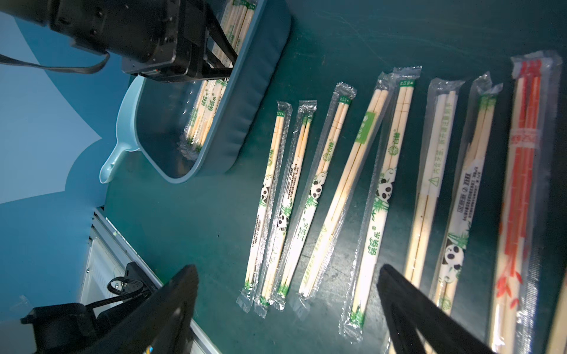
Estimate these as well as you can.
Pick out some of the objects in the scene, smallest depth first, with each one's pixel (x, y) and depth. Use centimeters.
wrapped disposable chopsticks: [474, 144], 14.5 cm
wrapped disposable chopsticks: [442, 95], 15.8 cm
wrapped disposable chopsticks: [351, 323], 18.1 cm
wrapped disposable chopsticks: [320, 258], 19.8 cm
wrapped disposable chopsticks: [343, 93], 19.8 cm
wrapped disposable chopsticks: [306, 109], 21.8 cm
wrapped disposable chopsticks: [245, 300], 24.2 cm
blue plastic bin: [163, 113], 31.0 cm
light blue plastic scoop: [127, 141], 38.4 cm

